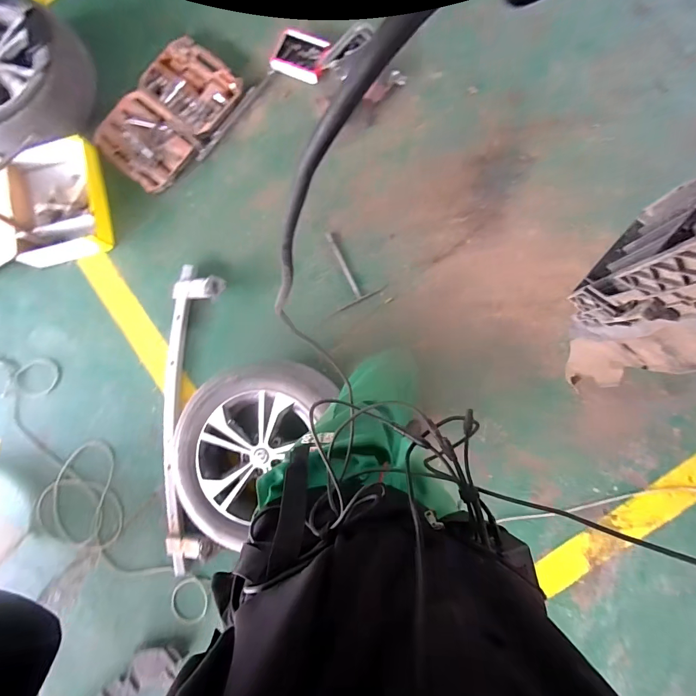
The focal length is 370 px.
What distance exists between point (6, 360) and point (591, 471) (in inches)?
86.41

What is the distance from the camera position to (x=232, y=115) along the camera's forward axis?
1449 mm

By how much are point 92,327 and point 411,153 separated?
4.640 ft

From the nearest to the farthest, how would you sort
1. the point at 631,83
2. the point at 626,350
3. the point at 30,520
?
the point at 626,350 < the point at 631,83 < the point at 30,520

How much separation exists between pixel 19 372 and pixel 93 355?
0.287 metres

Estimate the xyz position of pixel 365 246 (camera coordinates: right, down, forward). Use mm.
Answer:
(64, -380, 1387)

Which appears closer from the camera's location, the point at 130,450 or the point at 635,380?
the point at 635,380

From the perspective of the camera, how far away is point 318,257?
4.727 ft

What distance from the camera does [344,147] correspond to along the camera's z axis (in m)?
1.409

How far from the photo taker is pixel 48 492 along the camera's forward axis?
1.368 m

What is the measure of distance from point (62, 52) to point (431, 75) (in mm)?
1358

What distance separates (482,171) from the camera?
139.4 cm

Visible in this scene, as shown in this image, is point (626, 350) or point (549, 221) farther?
point (549, 221)

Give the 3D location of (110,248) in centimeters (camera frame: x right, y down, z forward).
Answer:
(-94.0, -39.6, 146.2)

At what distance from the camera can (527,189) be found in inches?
52.60

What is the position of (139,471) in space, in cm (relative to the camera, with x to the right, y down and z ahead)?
(-77.7, 45.9, 137.2)

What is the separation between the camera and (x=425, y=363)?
4.474 ft

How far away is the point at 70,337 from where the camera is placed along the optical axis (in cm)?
142.8

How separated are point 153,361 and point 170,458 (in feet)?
1.238

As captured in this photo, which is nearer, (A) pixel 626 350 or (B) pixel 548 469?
(A) pixel 626 350

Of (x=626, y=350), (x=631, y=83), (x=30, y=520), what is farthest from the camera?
(x=30, y=520)

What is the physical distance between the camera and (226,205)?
1457 mm

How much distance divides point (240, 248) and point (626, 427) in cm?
153.9
